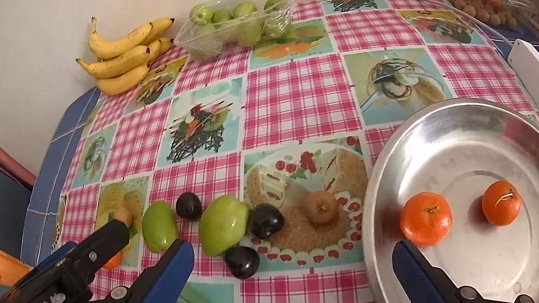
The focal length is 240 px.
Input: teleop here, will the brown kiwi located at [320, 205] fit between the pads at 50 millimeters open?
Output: yes
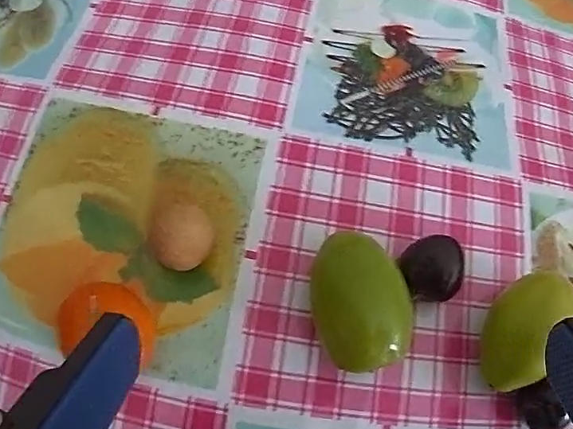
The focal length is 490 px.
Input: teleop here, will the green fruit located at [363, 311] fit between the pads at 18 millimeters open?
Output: no
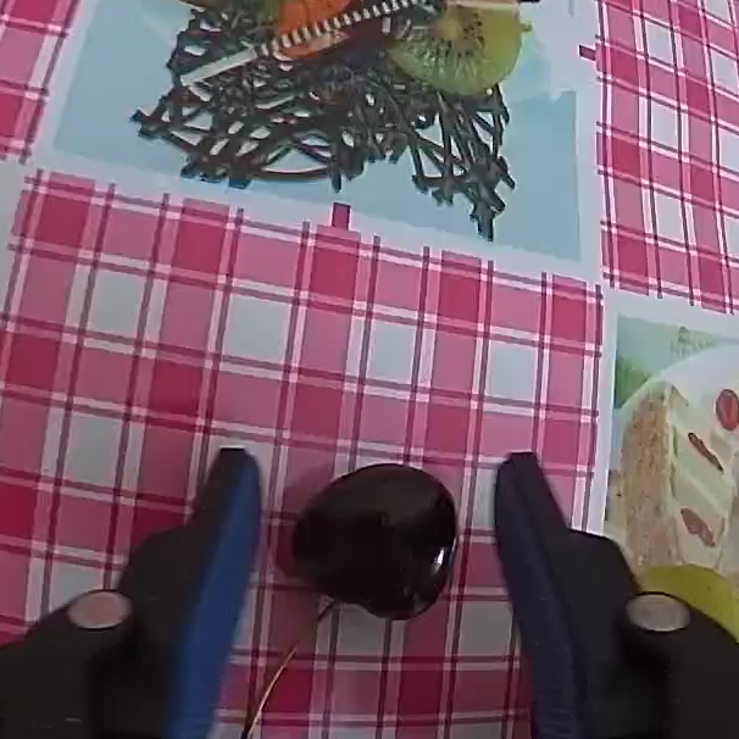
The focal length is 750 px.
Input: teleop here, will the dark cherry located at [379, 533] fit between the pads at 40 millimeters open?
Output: yes
